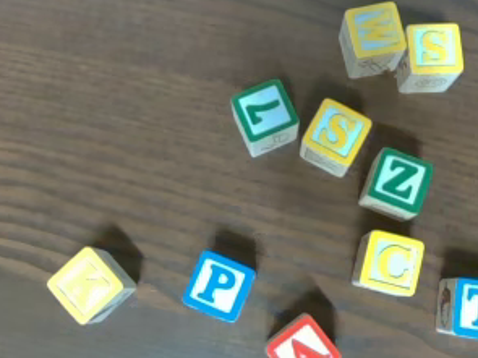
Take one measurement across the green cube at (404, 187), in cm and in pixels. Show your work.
True span ≈ 3.1 cm
Endpoints: (370, 174), (424, 195)
Span in the image = √((424 − 370)² + (195 − 174)²) = 58 px
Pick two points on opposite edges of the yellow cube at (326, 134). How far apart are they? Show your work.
True span ≈ 2.9 cm
Endpoints: (310, 126), (358, 150)
Span in the image = √((358 − 310)² + (150 − 126)²) = 54 px
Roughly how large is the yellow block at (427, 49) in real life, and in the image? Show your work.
True span ≈ 2.9 cm
Endpoints: (409, 50), (461, 48)
Span in the image = √((461 − 409)² + (50 − 48)²) = 52 px
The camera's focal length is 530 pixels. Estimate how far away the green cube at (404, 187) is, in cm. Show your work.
Distance from the camera = focal length × true span ÷ span in the image = 530 × 3.1 ÷ 58 = 28.3 cm
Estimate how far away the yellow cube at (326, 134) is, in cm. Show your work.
Distance from the camera = focal length × true span ÷ span in the image = 530 × 2.9 ÷ 54 = 28.5 cm
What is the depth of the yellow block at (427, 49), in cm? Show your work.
Distance from the camera = focal length × true span ÷ span in the image = 530 × 2.9 ÷ 52 = 29.6 cm
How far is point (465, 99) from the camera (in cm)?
32.6
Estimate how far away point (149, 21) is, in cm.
33.4
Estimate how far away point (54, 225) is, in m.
0.31
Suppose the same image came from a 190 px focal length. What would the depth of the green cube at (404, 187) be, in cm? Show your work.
Distance from the camera = focal length × true span ÷ span in the image = 190 × 3.1 ÷ 58 = 10.2 cm
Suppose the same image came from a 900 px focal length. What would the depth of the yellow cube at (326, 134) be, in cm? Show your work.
Distance from the camera = focal length × true span ÷ span in the image = 900 × 2.9 ÷ 54 = 48.3 cm
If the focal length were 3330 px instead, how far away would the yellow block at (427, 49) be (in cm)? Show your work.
Distance from the camera = focal length × true span ÷ span in the image = 3330 × 2.9 ÷ 52 = 185.7 cm
